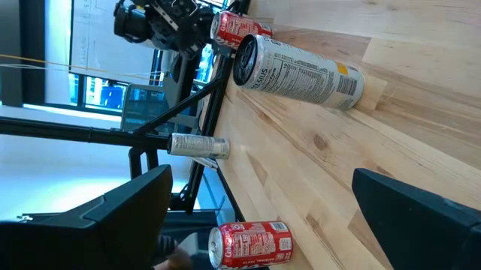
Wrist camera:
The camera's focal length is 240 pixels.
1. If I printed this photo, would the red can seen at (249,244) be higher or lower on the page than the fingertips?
lower
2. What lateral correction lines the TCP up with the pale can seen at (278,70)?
2.4cm right
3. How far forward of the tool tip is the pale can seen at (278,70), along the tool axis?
16.1cm
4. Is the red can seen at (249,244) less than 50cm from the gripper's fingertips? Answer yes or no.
yes
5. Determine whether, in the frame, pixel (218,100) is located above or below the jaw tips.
above
